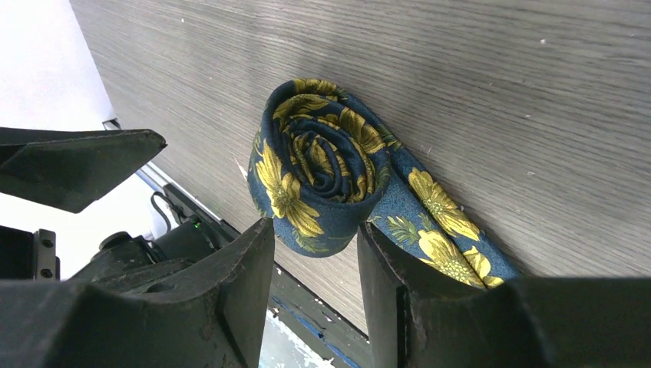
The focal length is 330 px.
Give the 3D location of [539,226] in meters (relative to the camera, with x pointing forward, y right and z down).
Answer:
(0.138, 0.091, 0.016)

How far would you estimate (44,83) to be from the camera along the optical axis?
0.469 meters

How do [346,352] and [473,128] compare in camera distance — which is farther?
[346,352]

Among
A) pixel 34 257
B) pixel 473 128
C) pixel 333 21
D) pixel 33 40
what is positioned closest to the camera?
pixel 473 128

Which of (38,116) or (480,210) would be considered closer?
(480,210)

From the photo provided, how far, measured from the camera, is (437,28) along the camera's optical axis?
0.423ft

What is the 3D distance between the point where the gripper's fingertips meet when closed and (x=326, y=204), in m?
0.022

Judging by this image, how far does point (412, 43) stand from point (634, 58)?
0.072 metres

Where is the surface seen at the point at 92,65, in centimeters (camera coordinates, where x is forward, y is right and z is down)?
(50.0, -34.9, -18.7)

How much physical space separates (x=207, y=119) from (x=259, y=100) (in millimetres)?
89

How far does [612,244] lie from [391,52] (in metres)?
0.115

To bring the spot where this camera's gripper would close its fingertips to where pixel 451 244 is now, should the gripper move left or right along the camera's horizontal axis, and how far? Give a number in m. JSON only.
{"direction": "right", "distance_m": 0.067}

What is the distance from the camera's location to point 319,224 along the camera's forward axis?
0.140 metres

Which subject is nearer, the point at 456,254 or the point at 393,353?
the point at 393,353

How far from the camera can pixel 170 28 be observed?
0.877 feet

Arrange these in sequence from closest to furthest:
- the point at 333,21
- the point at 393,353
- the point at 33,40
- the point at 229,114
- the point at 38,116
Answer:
1. the point at 393,353
2. the point at 333,21
3. the point at 229,114
4. the point at 33,40
5. the point at 38,116

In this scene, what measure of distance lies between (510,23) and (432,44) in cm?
2.9

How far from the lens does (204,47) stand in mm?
247

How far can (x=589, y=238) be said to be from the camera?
127 millimetres

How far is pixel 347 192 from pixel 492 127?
64mm

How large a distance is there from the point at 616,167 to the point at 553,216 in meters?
0.029

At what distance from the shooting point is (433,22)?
129mm

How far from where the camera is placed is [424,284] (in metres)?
0.076

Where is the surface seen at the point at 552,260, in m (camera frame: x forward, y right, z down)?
(0.141, 0.099, 0.031)

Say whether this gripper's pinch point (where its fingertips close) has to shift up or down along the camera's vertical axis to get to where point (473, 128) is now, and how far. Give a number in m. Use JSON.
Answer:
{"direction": "up", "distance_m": 0.043}

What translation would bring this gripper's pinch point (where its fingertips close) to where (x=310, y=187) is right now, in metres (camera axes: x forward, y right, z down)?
(-0.010, -0.002, -0.018)

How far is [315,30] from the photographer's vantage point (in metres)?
0.169
